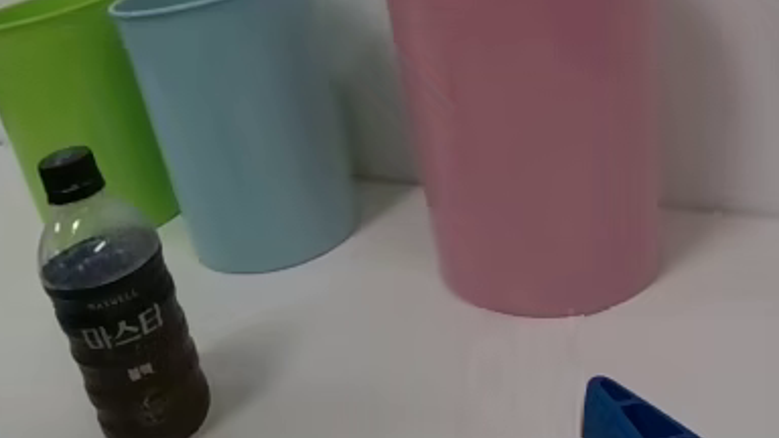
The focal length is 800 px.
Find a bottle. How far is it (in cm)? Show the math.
Location: (108, 280)
Endpoints: (58, 317), (170, 280)
Size in pixels = sqrt((170 - 58)**2 + (317 - 280)**2) = 118 px
Actual size ~ 6.3 cm
Depth = focal length * actual size / size in pixels = 800 * 6.3 / 118 = 42.7 cm
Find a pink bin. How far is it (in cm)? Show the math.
Location: (530, 86)
Endpoints: (412, 120), (653, 114)
Size in pixels = sqrt((653 - 412)**2 + (120 - 114)**2) = 241 px
Actual size ~ 14.3 cm
Depth = focal length * actual size / size in pixels = 800 * 14.3 / 241 = 47.5 cm
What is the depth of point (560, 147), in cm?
45.4
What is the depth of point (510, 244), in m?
0.49
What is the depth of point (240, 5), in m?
0.55
